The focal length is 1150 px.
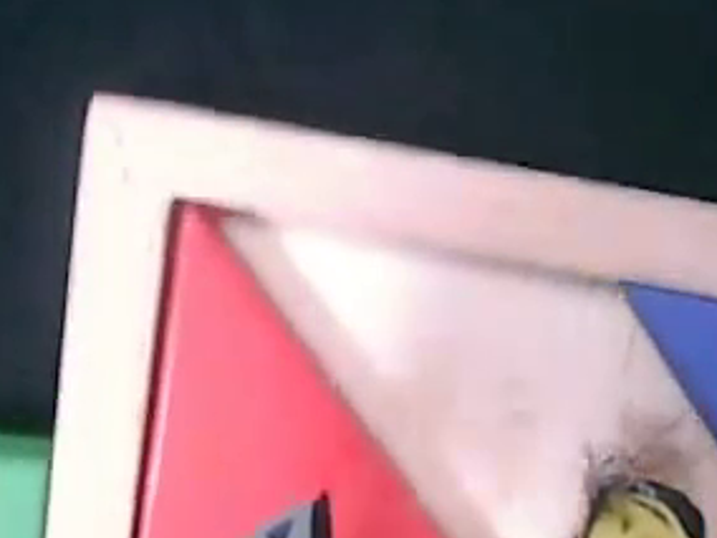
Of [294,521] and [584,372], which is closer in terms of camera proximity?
[294,521]

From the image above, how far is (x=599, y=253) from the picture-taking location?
0.433 feet

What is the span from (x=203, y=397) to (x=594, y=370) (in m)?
0.05

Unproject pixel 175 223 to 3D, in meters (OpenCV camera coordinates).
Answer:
(-0.020, -0.005, 0.130)

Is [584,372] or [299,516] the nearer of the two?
[299,516]

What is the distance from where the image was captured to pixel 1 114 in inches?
5.10

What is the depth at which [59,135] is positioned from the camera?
0.13 meters

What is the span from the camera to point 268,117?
131 millimetres

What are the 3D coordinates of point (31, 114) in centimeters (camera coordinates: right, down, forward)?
(-3.6, -1.7, 12.9)

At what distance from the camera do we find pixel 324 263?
13.4 cm

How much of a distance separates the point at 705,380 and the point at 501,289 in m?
0.03

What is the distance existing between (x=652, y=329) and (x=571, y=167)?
0.070 feet

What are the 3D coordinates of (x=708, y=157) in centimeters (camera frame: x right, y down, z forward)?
(4.0, -1.3, 13.2)

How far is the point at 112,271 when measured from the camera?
0.423ft

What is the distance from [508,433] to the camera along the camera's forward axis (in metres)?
0.14

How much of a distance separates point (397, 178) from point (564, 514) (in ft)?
0.16

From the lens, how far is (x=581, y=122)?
0.13 m

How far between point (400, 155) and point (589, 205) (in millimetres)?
22

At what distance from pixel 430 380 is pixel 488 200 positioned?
2.3 centimetres

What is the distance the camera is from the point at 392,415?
138 mm
